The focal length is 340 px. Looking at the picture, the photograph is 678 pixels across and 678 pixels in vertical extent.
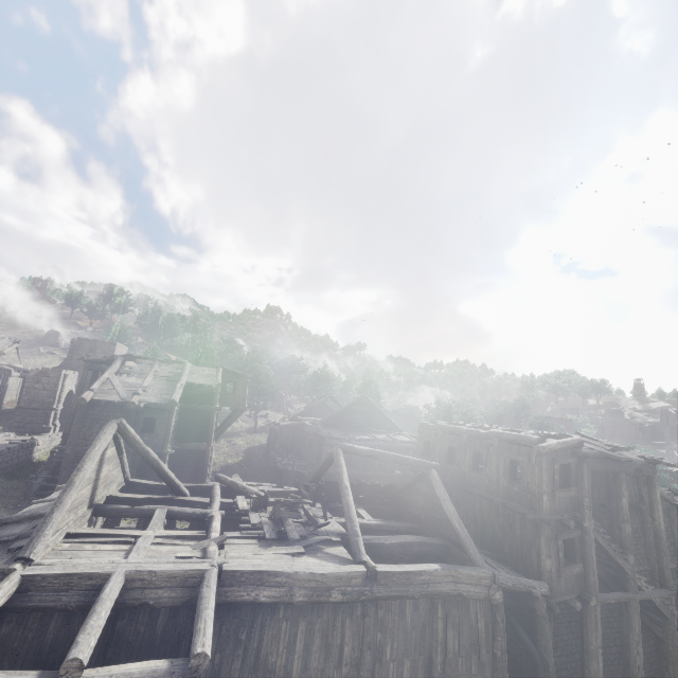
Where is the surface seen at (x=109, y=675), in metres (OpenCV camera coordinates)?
(-4.48, 6.57, 6.62)

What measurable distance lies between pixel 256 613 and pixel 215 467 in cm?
2467

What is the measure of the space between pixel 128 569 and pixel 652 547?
23851mm

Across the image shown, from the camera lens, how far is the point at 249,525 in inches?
499

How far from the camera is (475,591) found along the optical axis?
11297 mm

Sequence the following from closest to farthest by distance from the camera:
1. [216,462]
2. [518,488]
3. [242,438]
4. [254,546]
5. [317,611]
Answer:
[317,611], [254,546], [518,488], [216,462], [242,438]

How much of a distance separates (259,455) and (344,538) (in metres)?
24.8

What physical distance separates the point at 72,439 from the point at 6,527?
30.4 ft

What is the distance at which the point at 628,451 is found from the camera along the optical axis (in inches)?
612

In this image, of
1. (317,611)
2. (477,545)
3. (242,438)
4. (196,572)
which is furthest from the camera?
(242,438)

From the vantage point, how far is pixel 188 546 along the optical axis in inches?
432

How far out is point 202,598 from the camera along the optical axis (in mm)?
8266

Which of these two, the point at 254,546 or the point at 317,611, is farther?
the point at 254,546

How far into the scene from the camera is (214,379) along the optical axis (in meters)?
25.6

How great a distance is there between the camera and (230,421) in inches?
1071

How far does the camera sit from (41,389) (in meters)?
32.2

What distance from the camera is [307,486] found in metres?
17.9

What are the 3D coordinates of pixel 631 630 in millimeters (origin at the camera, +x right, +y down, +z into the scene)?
(11800, 11757, 13656)

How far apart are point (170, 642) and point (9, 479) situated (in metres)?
22.6

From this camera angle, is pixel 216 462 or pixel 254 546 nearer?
pixel 254 546

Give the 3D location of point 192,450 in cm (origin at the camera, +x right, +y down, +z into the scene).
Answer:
(-1120, 853, 2588)

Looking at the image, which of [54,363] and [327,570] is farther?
[54,363]

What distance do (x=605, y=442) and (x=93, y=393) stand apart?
28159mm
